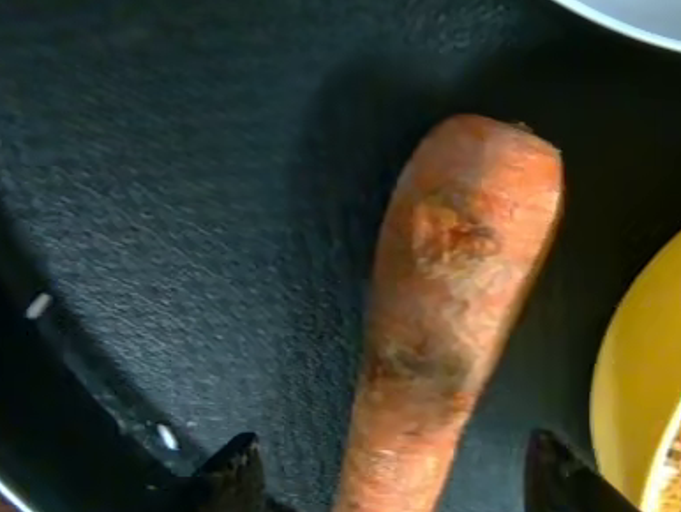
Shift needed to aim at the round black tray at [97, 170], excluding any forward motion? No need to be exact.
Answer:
2 inches left / 1 inch up
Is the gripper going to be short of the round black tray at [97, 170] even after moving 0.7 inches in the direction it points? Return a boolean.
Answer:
True
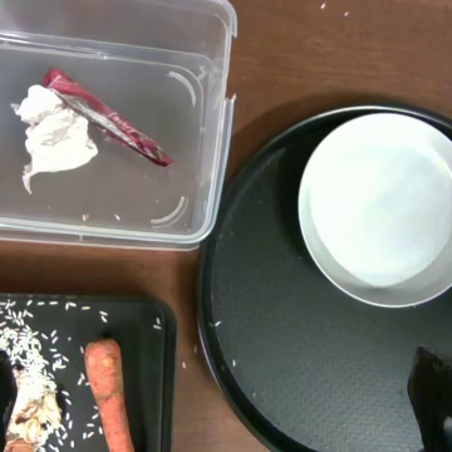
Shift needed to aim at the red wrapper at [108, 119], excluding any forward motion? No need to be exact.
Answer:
4 inches left / 0 inches up
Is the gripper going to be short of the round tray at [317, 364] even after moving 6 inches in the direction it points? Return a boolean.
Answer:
True
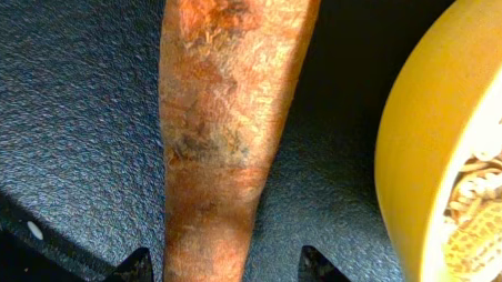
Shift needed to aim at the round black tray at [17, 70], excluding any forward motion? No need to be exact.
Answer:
2 inches left / 2 inches up
